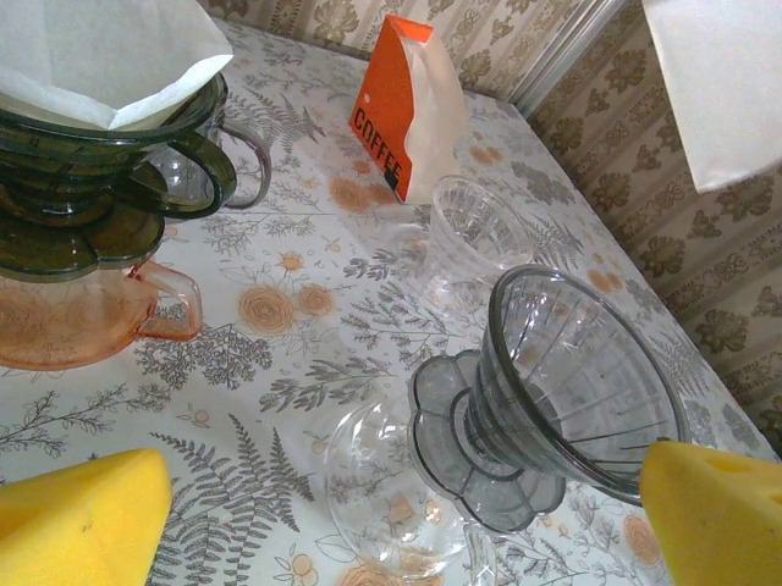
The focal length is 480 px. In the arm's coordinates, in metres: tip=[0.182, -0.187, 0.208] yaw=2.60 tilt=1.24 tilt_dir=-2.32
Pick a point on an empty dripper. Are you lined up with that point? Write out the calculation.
Empty dripper: pixel (574, 379)
Where the gripper would land if lowered vertically: below the picture
Error right in the picture ≈ 0.132 m
Error up in the picture ≈ 0.090 m
Picture right, in the arm's axes = (cos(yaw), sin(yaw)) = (cos(2.60), sin(2.60)) = (-0.857, 0.516)
Picture up, in the arm's axes = (-sin(yaw), cos(yaw)) = (-0.516, -0.857)
Move = error right · picture right + error up · picture up = 0.132 · (-0.857, 0.516) + 0.090 · (-0.516, -0.857) = (-0.160, -0.009) m
Goal = tip + move = (0.182, -0.187) + (-0.160, -0.009) = (0.022, -0.196) m
Length of the move = √((-0.160)² + (-0.009)²) = 0.160 m
Lined up (within 0.02 m)? 0.160 ≥ 0.02, so no
